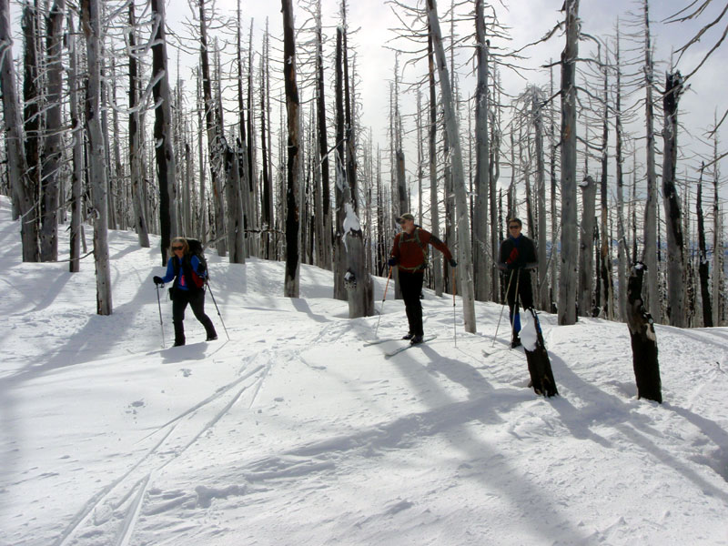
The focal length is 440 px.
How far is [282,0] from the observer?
12258 millimetres

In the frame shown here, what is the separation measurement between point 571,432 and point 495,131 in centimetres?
1699

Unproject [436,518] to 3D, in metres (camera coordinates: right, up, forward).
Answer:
(0.37, -1.26, 2.26)

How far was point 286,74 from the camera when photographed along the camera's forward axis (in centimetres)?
1228

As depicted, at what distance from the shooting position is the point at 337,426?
11.1 feet

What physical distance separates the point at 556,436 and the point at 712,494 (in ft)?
3.04

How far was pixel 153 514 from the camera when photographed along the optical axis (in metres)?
2.26

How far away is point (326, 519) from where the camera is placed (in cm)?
225

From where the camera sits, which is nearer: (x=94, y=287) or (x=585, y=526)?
(x=585, y=526)

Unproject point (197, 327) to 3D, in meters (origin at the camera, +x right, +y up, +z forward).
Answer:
(-3.31, -1.08, 8.77)

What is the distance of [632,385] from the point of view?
14.2 feet

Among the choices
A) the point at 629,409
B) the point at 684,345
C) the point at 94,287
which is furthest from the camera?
the point at 94,287

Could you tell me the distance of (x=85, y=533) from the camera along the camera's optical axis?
2.10 m

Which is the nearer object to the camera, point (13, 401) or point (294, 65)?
point (13, 401)

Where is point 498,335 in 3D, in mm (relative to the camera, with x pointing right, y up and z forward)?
(2001, -929, 6562)

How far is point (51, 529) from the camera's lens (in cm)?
212

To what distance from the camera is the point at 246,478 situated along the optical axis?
103 inches

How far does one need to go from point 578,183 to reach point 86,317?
1083 centimetres

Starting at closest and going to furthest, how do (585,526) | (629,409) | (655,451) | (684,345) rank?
(585,526), (655,451), (629,409), (684,345)

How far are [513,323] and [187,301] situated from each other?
4.66 meters

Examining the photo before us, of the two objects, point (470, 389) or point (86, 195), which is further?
point (86, 195)

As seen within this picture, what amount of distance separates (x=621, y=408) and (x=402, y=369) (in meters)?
2.07

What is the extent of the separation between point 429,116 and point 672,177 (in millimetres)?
9285
